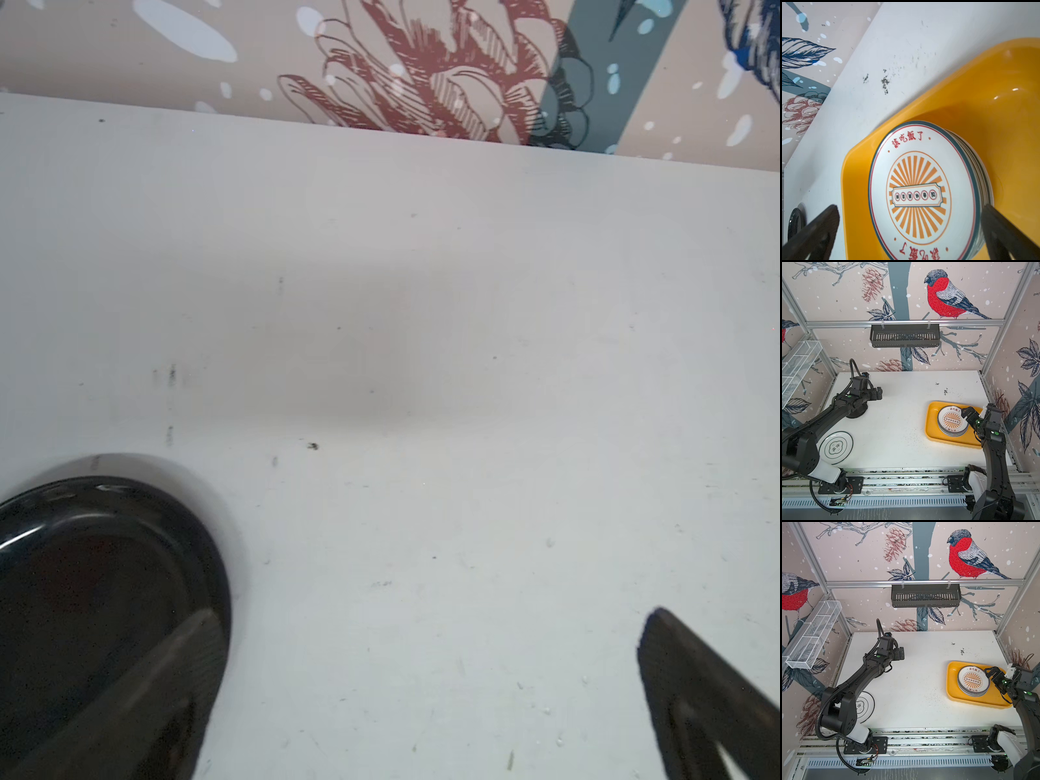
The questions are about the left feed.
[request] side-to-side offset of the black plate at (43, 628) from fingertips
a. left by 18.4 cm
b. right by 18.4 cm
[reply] a.
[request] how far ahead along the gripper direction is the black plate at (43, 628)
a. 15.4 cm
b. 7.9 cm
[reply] b.
